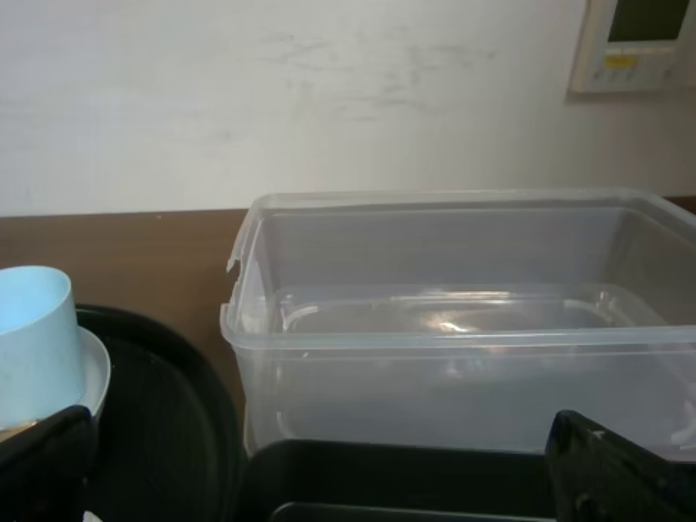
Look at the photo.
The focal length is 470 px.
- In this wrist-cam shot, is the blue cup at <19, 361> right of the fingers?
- No
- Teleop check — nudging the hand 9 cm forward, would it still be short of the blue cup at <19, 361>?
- Yes
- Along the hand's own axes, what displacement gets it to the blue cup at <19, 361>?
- 16.7 cm to the left, 8.8 cm down, 13.9 cm forward
